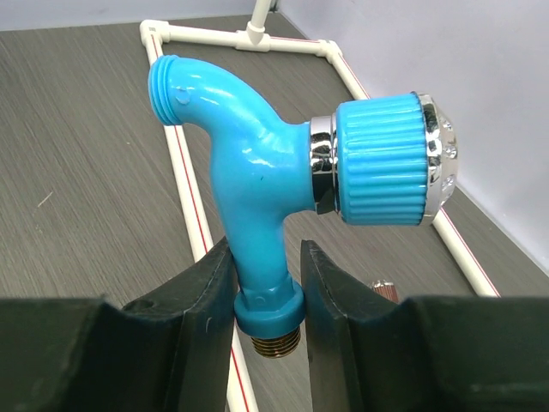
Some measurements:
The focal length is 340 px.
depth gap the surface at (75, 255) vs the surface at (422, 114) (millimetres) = 269
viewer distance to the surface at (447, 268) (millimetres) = 501
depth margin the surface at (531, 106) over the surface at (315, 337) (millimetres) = 436
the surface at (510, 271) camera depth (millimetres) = 540
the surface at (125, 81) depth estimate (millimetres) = 516
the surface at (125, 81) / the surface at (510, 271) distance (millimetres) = 683
